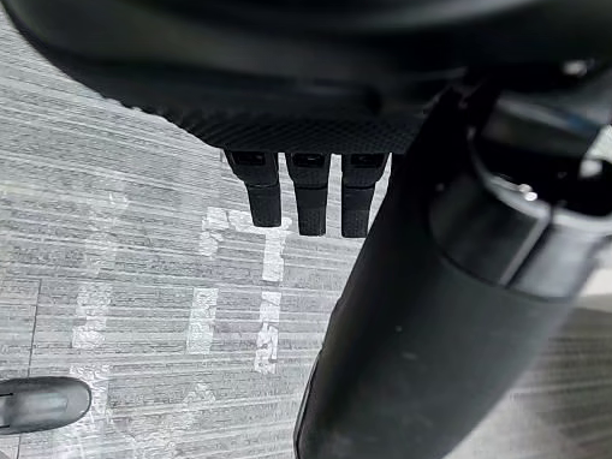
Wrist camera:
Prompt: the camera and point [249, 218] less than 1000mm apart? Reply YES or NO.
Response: YES

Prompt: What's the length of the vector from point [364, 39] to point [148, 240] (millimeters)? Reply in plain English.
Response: approx 627mm

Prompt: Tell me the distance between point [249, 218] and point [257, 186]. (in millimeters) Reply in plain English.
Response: Roughly 564mm in a straight line.

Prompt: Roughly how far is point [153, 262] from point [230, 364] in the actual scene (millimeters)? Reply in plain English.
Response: Looks like 218mm.

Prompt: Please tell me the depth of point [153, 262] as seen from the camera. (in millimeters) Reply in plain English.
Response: I'd estimate 608mm.

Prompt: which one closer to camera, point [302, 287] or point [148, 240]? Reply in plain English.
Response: Point [148, 240] is nearer the lens.

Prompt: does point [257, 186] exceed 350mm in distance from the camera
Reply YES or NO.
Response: NO

